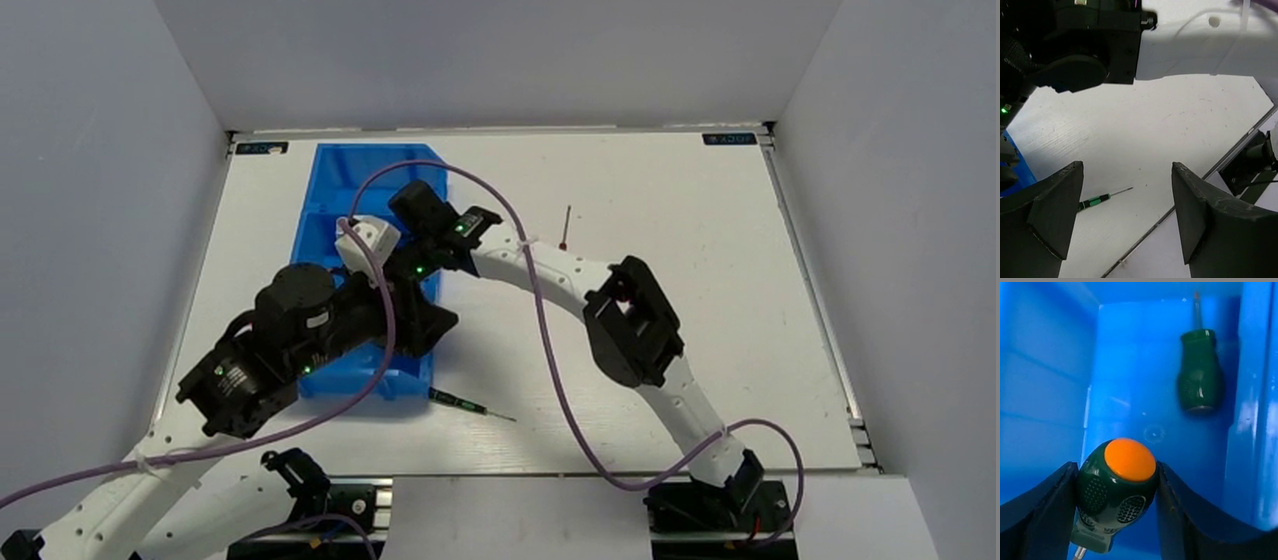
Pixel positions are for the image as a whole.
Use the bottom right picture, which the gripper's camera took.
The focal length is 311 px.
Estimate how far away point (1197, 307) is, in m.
0.237
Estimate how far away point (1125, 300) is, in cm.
25.9
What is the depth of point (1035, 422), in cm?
21.4
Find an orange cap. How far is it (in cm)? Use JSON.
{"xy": [1128, 461], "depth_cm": 12.7}
